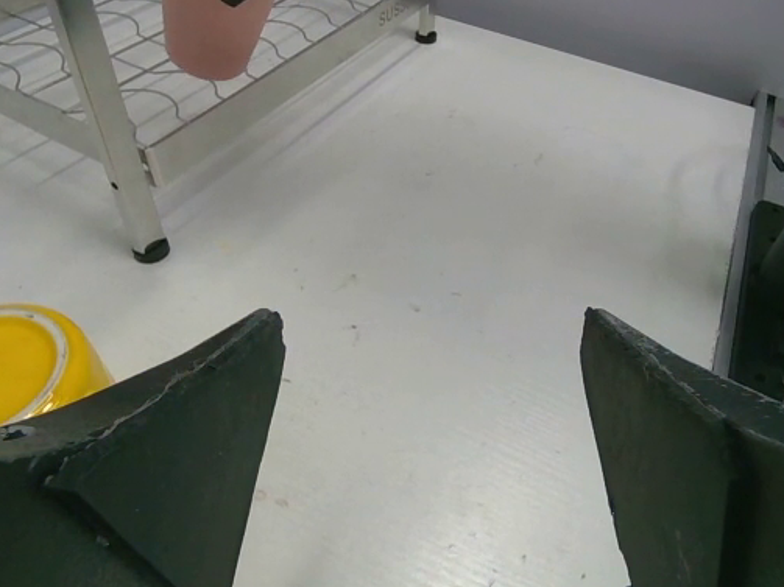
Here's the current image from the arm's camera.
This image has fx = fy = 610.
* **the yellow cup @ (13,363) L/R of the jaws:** left
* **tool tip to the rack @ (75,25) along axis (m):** 0.195
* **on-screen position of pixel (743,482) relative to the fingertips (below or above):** below
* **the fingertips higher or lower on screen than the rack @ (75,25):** lower
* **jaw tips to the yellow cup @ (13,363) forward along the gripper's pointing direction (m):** 0.042
